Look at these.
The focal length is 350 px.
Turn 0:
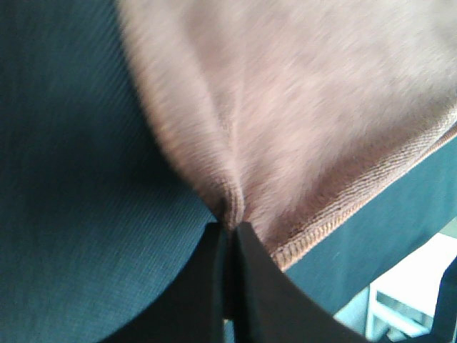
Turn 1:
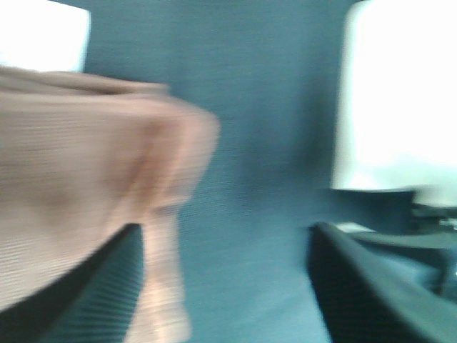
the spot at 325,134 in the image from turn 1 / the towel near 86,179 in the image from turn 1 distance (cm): 26
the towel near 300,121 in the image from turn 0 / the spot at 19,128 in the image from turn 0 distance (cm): 12
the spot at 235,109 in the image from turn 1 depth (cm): 26
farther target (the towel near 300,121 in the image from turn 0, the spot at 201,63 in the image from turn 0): towel near 300,121 in the image from turn 0
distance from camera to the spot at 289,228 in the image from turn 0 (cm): 17
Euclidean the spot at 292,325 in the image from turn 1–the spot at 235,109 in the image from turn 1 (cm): 23
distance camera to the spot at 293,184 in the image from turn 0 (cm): 17
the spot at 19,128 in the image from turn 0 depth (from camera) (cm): 10
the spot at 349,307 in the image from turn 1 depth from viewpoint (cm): 9
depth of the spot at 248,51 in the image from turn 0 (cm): 15
